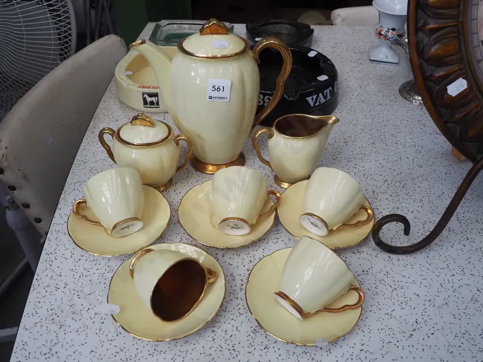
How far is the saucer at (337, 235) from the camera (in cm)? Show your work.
Endpoints: (280, 203), (370, 230)
Actual size ≈ 11.6 cm
Size in the image = √((370 - 280)² + (230 - 203)²) = 94 px
Focal length ≈ 450 px
Distance from the camera = focal length · actual size / size in the image = 450 · 11.6 / 94 = 55.5 cm
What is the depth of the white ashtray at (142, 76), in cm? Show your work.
Endpoints: (159, 47), (159, 112)
Actual size ≈ 11.6 cm
Size in the image = 112 - 47 = 65 px
Distance from the camera = focal length · actual size / size in the image = 450 · 11.6 / 65 = 80.3 cm
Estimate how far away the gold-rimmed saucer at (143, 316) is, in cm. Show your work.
Endpoints: (107, 292), (225, 292)
Actual size ≈ 12.4 cm
Size in the image = 225 - 107 = 118 px
Distance from the camera = focal length · actual size / size in the image = 450 · 12.4 / 118 = 47.3 cm
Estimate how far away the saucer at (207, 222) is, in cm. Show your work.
Endpoints: (177, 214), (275, 214)
Actual size ≈ 12.3 cm
Size in the image = 275 - 177 = 98 px
Distance from the camera = focal length · actual size / size in the image = 450 · 12.3 / 98 = 56.5 cm
